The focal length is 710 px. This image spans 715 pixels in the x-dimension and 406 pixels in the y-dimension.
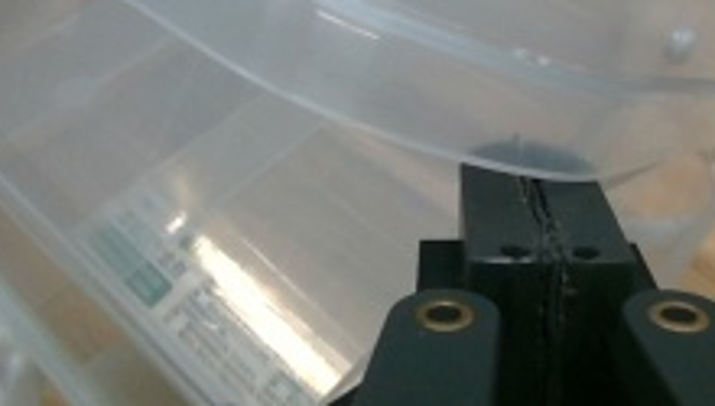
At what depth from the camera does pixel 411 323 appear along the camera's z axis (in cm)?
7.1

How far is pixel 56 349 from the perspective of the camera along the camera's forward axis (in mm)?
221

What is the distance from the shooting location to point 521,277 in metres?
0.080

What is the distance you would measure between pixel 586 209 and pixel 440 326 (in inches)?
1.25

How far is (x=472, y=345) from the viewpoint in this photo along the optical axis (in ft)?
0.218

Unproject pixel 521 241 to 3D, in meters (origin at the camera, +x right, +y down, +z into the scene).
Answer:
(0.020, 0.005, 0.083)

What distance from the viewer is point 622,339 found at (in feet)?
0.228

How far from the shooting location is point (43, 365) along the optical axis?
0.710 feet

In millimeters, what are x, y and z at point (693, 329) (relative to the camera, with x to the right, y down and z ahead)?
(33, 13, 66)

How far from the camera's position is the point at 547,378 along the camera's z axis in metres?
0.081

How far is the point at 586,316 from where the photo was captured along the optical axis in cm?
7.8

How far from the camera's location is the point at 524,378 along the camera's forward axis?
0.082 metres

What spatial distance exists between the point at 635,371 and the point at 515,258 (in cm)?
2.0

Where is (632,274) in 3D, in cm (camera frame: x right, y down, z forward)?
(3.1, 0.8, 7.8)
